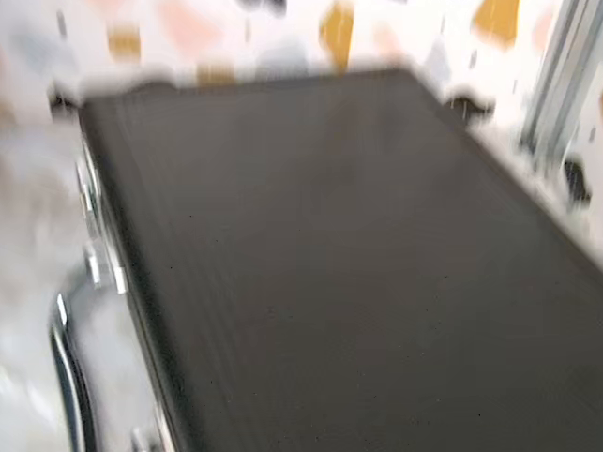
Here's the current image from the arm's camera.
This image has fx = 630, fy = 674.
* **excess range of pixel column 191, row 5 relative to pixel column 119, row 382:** 0.16m
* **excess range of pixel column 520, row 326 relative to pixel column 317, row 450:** 0.05m
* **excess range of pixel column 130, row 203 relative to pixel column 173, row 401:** 0.07m
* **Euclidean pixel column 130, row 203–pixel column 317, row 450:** 0.14m
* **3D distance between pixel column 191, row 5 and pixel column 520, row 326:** 0.32m
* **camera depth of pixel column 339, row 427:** 0.20m
